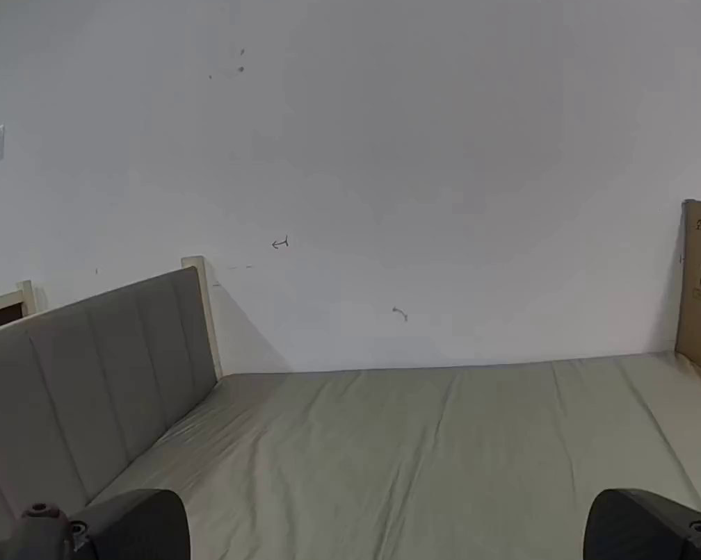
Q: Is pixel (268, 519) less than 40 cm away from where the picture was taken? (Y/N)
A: N
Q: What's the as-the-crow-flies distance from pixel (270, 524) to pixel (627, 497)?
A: around 59.2 cm
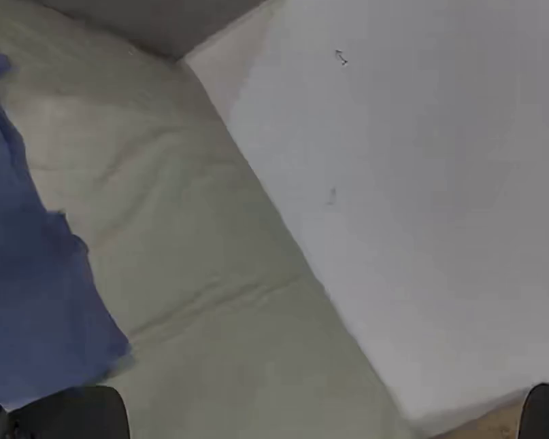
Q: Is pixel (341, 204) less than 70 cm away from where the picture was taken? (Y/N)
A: N
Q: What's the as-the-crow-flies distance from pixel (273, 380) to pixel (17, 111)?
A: around 50.4 cm
